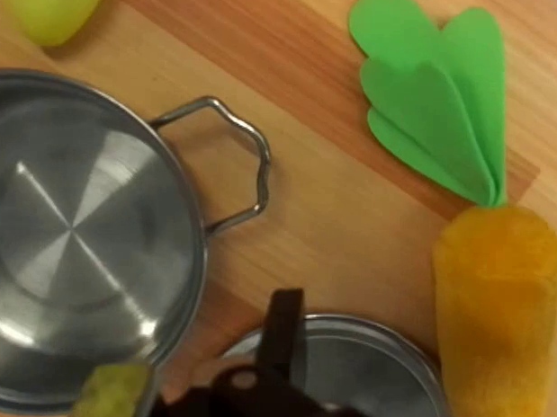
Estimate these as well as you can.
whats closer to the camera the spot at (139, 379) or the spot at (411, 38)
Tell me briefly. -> Closer: the spot at (139, 379)
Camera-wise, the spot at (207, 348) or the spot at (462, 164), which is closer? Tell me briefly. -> Closer: the spot at (462, 164)
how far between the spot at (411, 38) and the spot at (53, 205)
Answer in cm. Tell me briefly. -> Just about 12.2 cm.
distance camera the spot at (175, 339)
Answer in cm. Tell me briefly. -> Depth: 20.8 cm.
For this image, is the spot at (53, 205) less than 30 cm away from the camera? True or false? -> true
